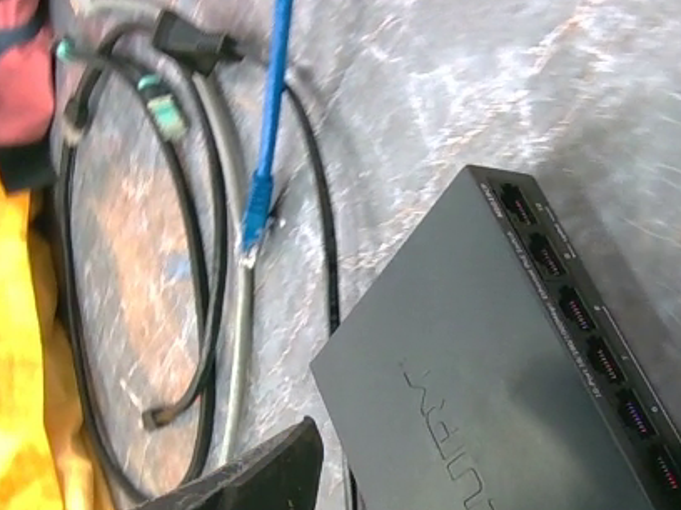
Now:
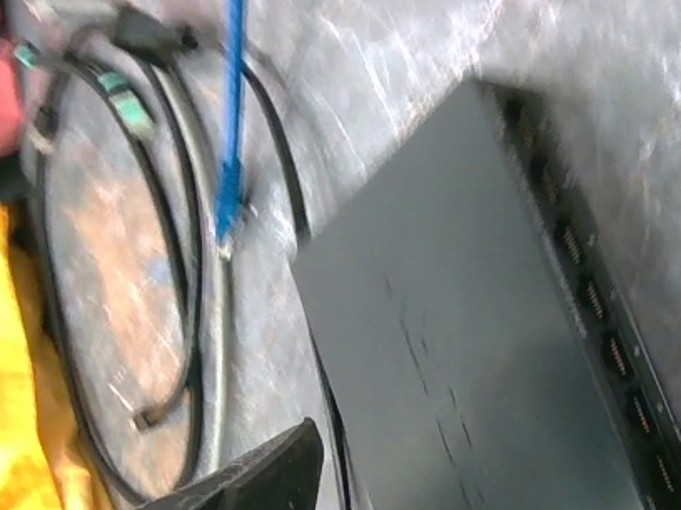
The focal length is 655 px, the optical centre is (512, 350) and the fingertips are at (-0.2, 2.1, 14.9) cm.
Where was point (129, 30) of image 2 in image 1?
[171, 35]
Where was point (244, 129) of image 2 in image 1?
[278, 144]
